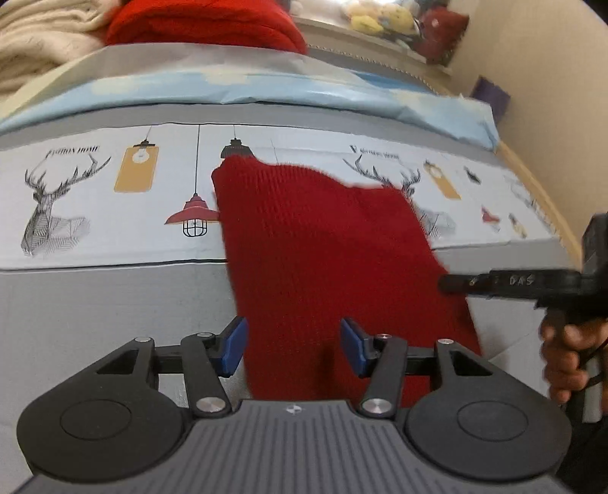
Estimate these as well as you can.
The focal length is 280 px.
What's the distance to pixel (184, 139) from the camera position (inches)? 17.6 in
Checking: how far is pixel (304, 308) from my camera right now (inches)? 8.7 in
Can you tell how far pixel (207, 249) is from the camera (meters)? 0.331 m
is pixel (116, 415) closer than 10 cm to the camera Yep
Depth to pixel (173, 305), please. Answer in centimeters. 28.0 cm
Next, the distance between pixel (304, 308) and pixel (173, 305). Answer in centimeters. 15.1 cm
